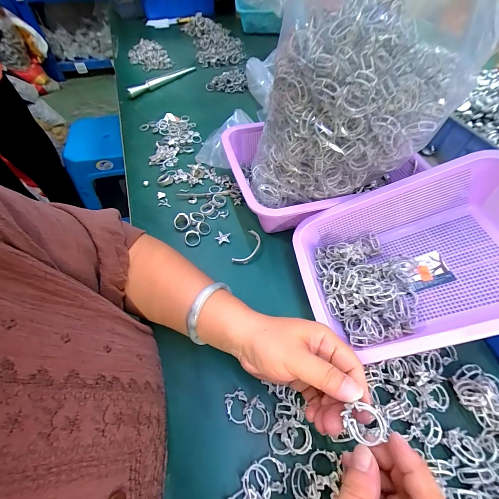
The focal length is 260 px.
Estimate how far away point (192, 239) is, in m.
0.410
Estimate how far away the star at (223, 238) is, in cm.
41.9
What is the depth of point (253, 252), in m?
0.401
